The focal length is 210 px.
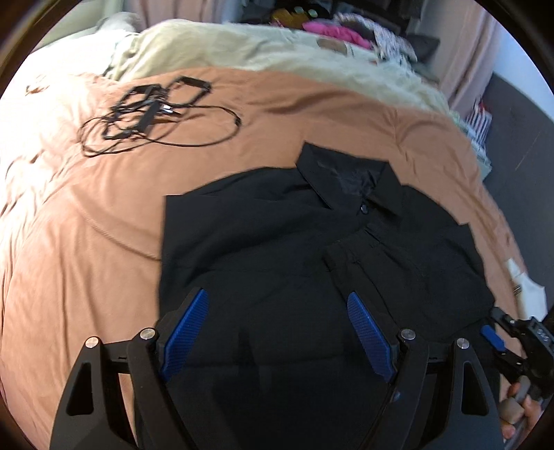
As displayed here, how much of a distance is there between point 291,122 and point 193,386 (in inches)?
18.30

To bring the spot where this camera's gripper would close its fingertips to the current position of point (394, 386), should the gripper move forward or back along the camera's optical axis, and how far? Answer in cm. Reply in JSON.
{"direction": "back", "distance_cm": 8.3}

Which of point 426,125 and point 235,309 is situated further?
point 426,125

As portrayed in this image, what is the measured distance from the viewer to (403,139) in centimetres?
43.0

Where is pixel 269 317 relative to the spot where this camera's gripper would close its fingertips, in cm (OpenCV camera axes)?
(-0.5, 3.6, 4.3)

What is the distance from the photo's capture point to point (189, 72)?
0.402 m

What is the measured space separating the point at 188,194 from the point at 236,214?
0.247ft

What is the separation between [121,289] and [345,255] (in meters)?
0.241

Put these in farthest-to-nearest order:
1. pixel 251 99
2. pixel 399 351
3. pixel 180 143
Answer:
1. pixel 251 99
2. pixel 180 143
3. pixel 399 351

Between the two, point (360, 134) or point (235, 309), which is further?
point (360, 134)

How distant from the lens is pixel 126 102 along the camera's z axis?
0.348 m

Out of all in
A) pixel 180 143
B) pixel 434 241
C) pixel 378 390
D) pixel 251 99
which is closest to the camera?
pixel 378 390

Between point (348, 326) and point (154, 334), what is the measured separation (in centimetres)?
16.2

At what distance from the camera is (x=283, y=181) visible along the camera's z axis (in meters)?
0.271

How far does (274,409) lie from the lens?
135 millimetres

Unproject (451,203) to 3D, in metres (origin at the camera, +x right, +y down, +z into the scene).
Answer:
(0.383, -0.067, 0.343)

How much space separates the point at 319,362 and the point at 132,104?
1.898 ft

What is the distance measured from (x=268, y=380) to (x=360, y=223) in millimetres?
199

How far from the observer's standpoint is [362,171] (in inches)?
12.72

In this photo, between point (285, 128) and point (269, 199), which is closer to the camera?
point (269, 199)

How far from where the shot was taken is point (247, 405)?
135 mm

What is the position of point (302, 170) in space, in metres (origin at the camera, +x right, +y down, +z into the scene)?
(0.038, -0.089, 0.285)

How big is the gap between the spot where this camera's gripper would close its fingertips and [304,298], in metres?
0.062

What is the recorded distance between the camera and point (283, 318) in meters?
0.173

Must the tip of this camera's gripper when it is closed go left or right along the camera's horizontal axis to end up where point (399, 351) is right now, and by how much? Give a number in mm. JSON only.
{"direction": "right", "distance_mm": 48}

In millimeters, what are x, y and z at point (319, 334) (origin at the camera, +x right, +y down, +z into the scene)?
(38, 86, 167)

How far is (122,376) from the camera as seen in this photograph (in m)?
0.129
